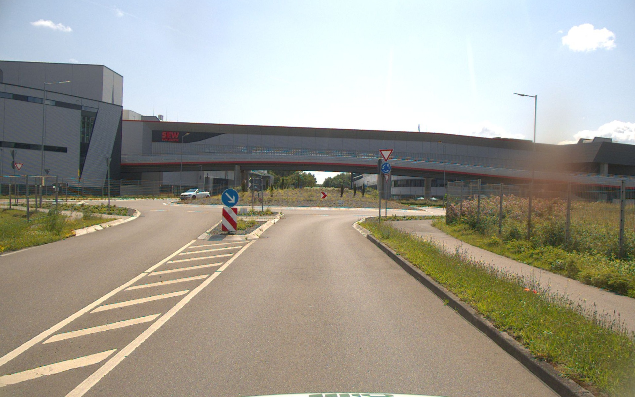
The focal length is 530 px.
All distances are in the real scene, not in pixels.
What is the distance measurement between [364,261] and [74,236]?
35.1 ft

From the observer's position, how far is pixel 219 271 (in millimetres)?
10259

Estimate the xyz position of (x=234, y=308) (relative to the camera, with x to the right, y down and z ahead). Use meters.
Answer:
(-1.15, 1.41, 6.97)

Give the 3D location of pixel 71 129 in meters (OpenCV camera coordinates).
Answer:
(-36.24, -9.03, 77.15)

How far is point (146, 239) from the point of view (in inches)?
675

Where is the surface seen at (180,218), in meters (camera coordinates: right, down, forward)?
(-7.53, 1.19, 28.34)

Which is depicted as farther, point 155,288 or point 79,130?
point 79,130

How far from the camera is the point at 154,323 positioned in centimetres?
612

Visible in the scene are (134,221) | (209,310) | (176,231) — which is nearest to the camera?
(209,310)

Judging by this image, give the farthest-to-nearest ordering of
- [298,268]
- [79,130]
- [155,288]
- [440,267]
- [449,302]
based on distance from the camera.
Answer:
[79,130], [298,268], [440,267], [155,288], [449,302]

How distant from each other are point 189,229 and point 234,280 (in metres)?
12.8

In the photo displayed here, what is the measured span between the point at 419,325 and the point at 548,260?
26.4ft

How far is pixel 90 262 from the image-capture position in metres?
11.4

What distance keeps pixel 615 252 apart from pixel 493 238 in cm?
733

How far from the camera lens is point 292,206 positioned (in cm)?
4198

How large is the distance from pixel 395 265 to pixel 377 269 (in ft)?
2.81

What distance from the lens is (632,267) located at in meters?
9.97

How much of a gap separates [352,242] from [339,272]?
6315 millimetres

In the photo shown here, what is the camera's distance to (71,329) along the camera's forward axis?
234 inches

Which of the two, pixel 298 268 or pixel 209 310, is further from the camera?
pixel 298 268

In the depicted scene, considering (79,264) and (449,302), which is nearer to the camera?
(449,302)

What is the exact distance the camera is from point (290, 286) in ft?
28.7

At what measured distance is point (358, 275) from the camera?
10.2 metres
